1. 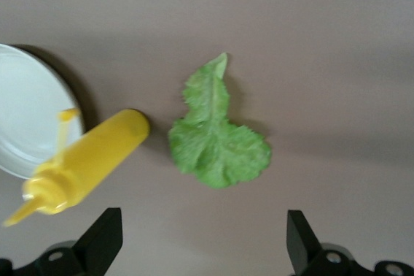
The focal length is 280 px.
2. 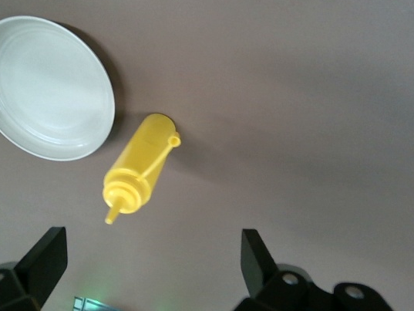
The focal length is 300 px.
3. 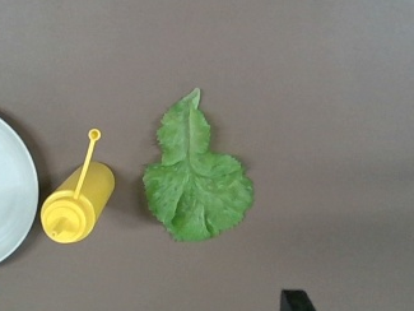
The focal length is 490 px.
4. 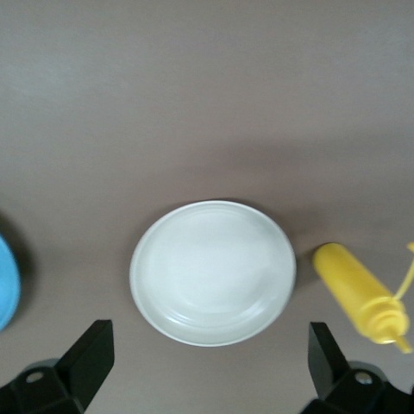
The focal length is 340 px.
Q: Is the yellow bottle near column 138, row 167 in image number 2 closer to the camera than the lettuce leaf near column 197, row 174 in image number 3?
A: yes
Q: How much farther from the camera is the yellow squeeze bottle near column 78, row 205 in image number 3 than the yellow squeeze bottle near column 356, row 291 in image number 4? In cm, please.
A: 8.4
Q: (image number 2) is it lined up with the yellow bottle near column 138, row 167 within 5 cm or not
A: yes
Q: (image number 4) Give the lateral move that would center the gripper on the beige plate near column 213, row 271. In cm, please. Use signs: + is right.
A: -1.7
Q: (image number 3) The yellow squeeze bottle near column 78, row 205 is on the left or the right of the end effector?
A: left
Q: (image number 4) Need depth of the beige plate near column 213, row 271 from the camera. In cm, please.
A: 42.7
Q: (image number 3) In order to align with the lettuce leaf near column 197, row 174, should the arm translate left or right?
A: right
